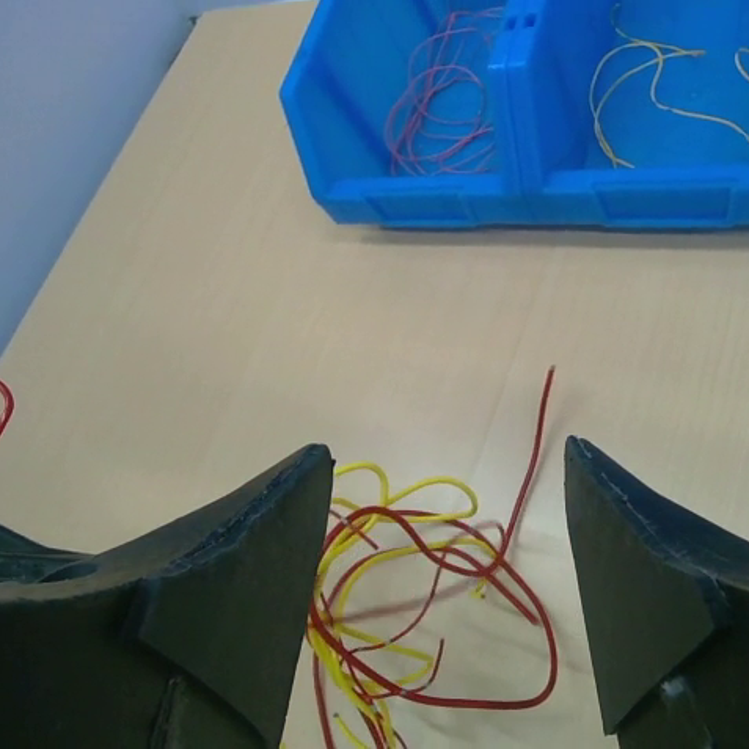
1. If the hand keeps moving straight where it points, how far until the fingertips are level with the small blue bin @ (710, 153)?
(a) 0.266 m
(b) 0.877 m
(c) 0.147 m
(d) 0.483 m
a
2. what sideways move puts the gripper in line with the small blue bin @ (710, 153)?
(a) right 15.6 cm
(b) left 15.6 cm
a
